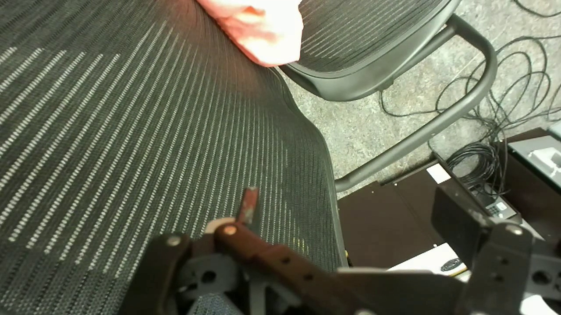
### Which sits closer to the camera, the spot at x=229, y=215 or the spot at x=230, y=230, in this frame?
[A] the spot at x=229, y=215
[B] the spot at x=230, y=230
B

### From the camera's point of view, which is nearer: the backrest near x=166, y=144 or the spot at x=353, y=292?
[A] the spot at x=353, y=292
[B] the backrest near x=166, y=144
A

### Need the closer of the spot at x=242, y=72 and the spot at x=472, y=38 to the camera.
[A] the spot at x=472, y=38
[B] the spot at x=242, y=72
B

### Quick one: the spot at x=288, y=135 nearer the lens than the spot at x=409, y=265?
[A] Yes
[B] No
A

